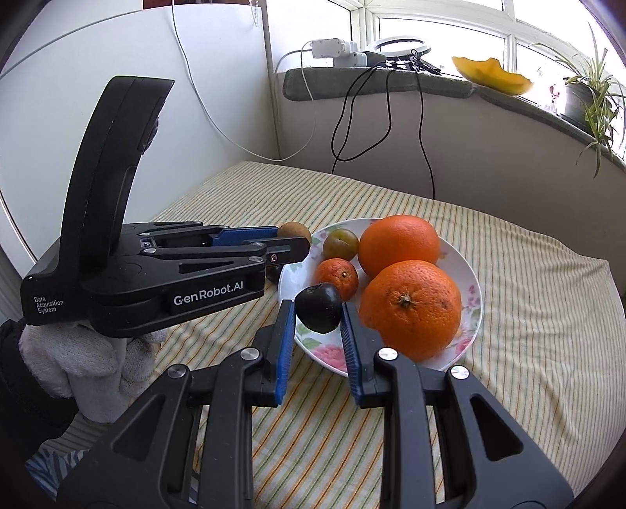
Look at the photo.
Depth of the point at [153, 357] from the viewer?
Its depth is about 4.5 inches.
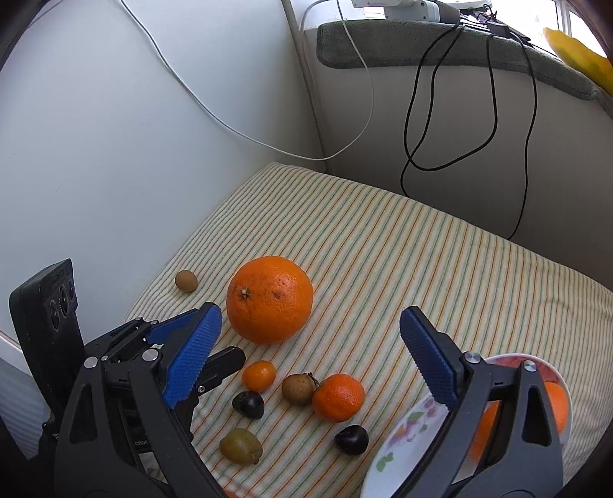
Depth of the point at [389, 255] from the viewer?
Its depth is about 8.4 inches.
